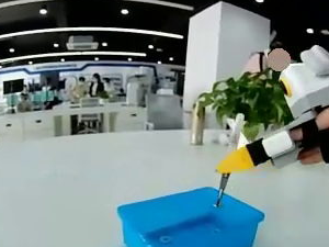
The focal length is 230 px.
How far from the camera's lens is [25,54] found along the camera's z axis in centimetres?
522.1

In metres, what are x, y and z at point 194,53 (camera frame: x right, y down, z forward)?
(0.442, -1.120, 3.516)

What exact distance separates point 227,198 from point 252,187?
0.208m

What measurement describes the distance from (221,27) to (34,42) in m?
4.431

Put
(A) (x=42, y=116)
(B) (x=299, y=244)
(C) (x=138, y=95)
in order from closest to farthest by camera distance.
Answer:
(B) (x=299, y=244) → (A) (x=42, y=116) → (C) (x=138, y=95)

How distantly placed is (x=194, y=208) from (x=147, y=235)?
0.091 m

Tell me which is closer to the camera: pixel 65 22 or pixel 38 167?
pixel 38 167

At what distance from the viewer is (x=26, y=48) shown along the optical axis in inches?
199.70

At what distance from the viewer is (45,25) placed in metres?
4.106

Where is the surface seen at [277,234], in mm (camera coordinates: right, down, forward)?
(180, 171, 303)

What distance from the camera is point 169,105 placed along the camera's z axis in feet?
9.823

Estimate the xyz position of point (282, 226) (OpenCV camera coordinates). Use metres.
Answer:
(0.199, 0.168, 0.324)

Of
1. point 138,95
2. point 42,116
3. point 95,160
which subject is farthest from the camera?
point 138,95

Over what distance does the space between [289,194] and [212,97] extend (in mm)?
487

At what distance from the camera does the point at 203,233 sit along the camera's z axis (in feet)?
1.020

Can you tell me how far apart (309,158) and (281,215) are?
0.179m

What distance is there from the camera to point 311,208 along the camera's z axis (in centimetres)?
38.7

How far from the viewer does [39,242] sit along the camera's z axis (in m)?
0.273

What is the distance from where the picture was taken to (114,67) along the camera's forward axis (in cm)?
540.9

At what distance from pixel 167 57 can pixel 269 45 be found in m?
2.695

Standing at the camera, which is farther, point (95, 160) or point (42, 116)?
point (42, 116)

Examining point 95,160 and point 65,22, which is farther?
point 65,22

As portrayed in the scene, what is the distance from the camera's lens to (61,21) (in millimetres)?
4092
